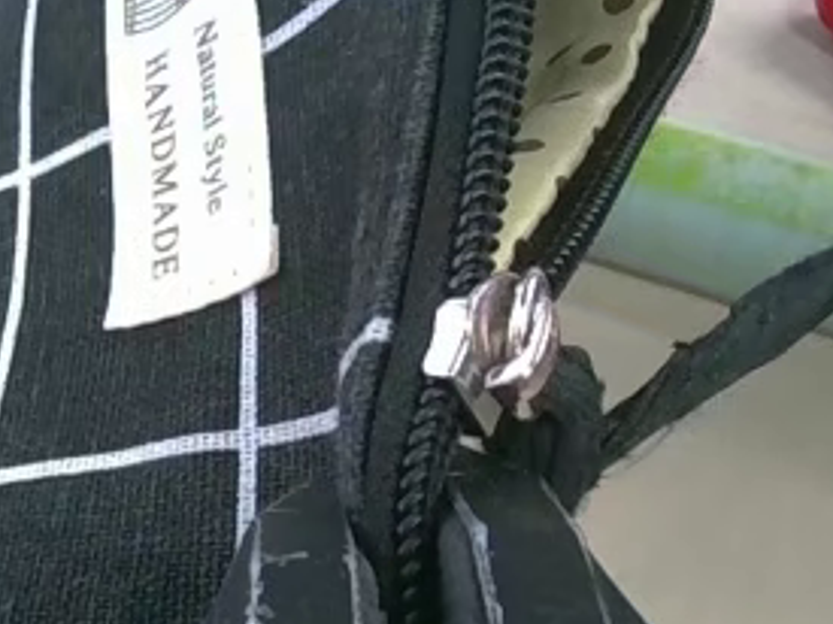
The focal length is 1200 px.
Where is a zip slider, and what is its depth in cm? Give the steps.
Pixel: (498, 337)
Edges: (476, 409), (513, 274)
Apparent size = √((513 − 476)² + (409 − 274)²) = 140 px
True size ≈ 1.0 cm
Depth = focal length × true size / apparent size = 1200 × 1.0 / 140 = 8.6 cm
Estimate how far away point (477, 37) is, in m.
0.10
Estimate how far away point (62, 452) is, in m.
0.14
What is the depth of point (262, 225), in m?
0.13
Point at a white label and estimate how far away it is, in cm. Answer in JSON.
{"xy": [195, 246], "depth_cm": 13.4}
